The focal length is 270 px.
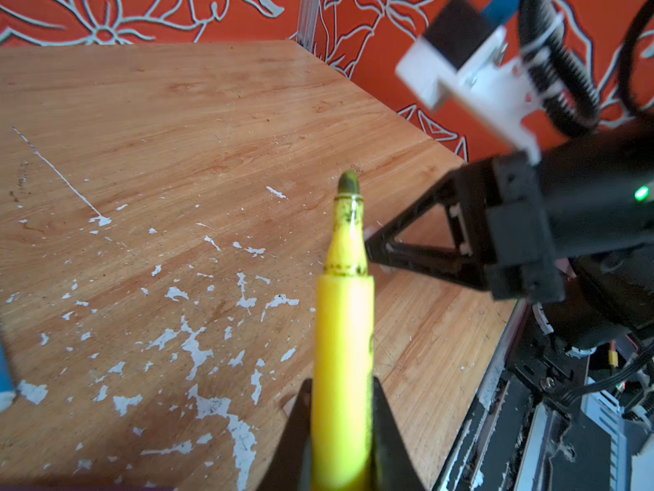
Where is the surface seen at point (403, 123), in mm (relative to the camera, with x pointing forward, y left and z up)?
(559, -159, 236)

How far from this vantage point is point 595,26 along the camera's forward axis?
1.305 ft

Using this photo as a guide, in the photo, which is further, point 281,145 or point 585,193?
point 281,145

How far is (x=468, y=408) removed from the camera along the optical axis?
24.5 centimetres

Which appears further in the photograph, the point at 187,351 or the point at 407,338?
the point at 407,338

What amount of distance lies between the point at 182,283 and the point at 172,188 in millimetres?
120

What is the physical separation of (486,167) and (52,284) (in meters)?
0.32

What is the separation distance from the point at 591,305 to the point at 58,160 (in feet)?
1.87

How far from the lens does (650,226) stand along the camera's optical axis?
118 millimetres

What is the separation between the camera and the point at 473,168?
141 mm

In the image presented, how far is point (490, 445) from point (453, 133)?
1.837 feet

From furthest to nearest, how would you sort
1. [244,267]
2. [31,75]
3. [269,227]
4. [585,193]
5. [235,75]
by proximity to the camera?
[235,75]
[31,75]
[269,227]
[244,267]
[585,193]

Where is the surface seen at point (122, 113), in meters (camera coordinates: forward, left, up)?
(0.370, 0.273, 0.166)

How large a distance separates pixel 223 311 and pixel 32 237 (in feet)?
0.58

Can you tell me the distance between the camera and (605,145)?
0.408ft

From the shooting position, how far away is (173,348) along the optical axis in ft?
0.72

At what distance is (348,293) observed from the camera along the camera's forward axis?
0.207 ft

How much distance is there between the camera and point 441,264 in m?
0.17

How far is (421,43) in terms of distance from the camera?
146 mm

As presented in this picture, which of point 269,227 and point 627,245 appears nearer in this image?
point 627,245

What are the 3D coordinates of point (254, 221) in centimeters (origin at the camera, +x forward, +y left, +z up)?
(31.4, 8.1, 2.6)

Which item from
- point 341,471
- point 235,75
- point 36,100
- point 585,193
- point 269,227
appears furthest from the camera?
point 235,75

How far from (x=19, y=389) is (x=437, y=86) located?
31.0 centimetres
